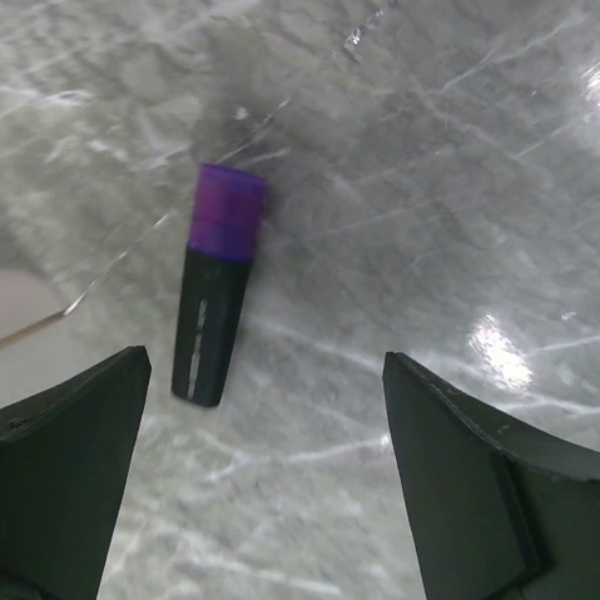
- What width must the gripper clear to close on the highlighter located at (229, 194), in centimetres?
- The highlighter located at (229, 194): about 2.6 centimetres.
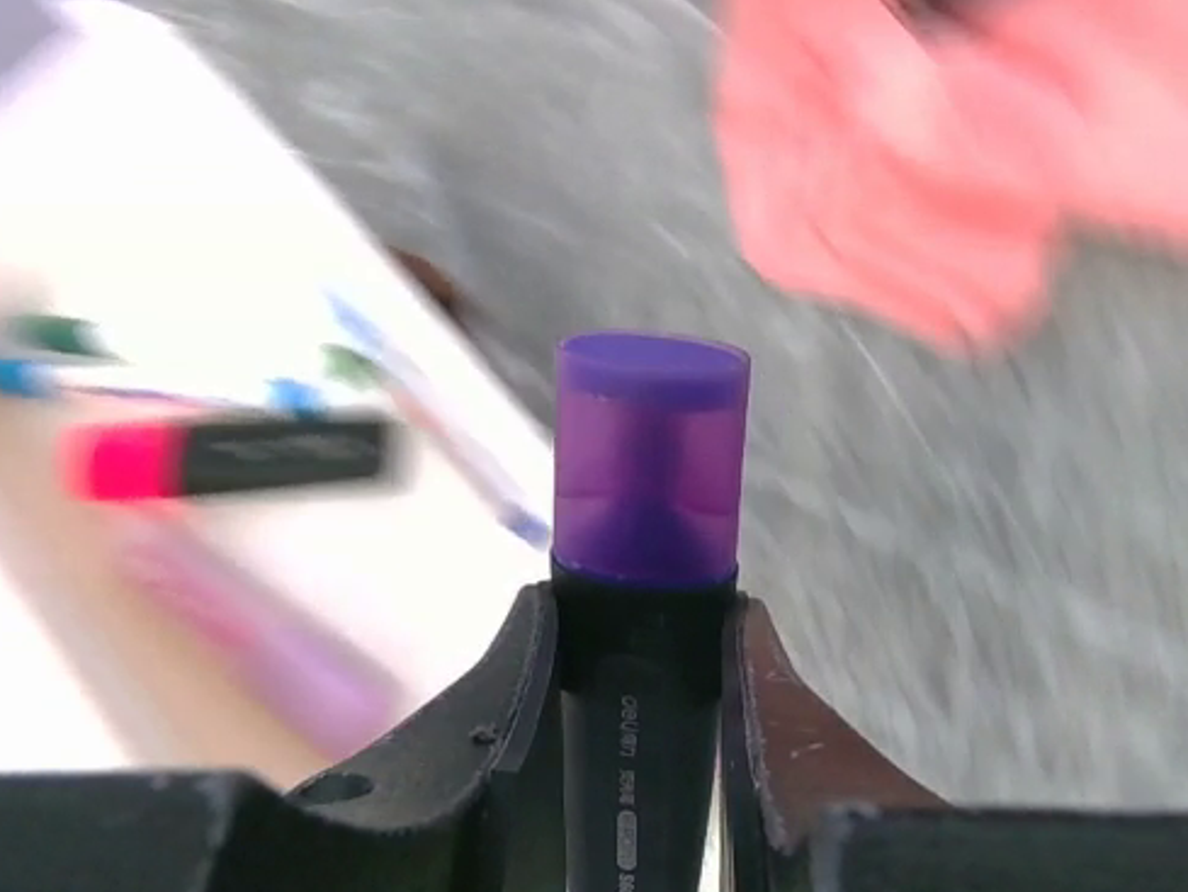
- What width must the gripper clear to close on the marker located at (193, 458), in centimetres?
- The marker located at (193, 458): about 2.4 centimetres.
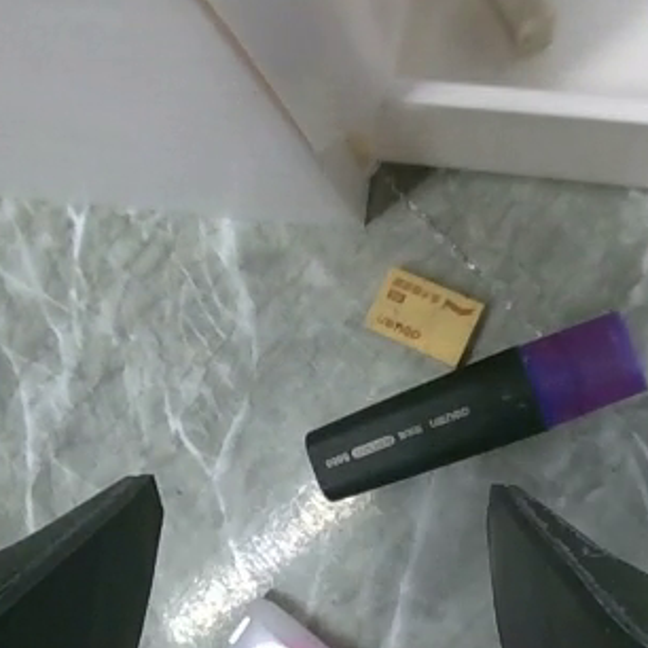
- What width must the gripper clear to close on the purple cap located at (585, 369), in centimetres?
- The purple cap located at (585, 369): about 3.2 centimetres.
